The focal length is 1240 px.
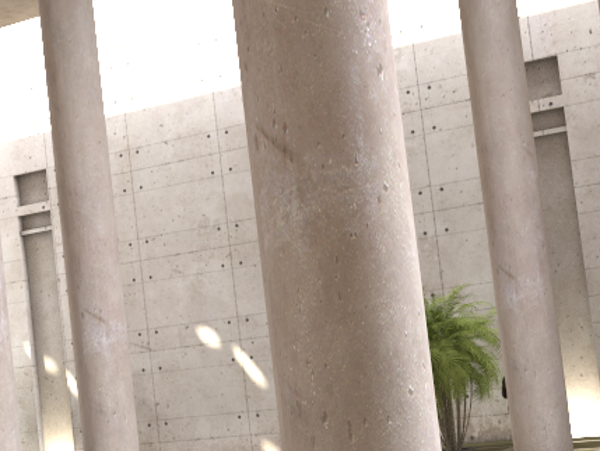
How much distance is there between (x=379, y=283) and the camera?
20.1 feet

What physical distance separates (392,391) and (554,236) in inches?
775

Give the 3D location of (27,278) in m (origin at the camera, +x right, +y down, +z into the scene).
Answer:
(-6.71, 1.27, 30.08)

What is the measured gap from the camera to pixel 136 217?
2875 centimetres

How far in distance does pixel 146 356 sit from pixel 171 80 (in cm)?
637

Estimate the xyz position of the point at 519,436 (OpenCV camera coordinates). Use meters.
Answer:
(3.04, 2.95, 17.67)

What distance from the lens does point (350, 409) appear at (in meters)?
6.01

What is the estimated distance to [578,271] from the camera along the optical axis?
24979mm

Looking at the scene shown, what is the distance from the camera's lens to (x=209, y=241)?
27954 mm

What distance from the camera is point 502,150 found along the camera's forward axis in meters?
18.0

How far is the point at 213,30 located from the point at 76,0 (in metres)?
10.7

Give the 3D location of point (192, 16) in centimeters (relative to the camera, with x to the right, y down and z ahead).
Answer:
(-246, -475, 2852)

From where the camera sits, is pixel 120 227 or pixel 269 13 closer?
pixel 269 13

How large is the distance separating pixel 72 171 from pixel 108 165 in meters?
0.57

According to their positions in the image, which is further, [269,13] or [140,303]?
[140,303]

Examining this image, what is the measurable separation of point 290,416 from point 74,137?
11.9 m

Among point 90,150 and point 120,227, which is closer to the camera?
point 90,150

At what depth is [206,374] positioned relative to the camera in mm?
27768

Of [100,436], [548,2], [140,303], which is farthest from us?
[140,303]

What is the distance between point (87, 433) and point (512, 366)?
6024 millimetres

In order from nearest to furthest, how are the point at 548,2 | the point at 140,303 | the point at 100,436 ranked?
the point at 100,436
the point at 548,2
the point at 140,303

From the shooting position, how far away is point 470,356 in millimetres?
23371

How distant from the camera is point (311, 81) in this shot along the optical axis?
6.21 m
